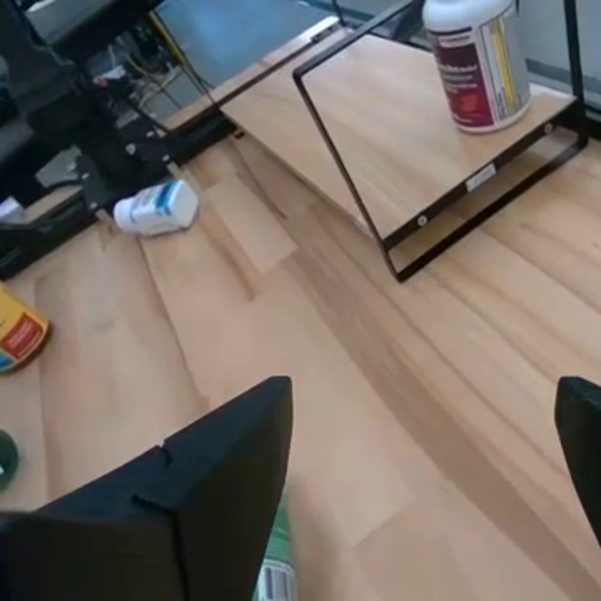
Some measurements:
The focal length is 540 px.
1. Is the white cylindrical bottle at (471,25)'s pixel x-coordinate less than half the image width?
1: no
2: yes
1: no
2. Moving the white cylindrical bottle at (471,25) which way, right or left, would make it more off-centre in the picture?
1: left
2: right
2: right
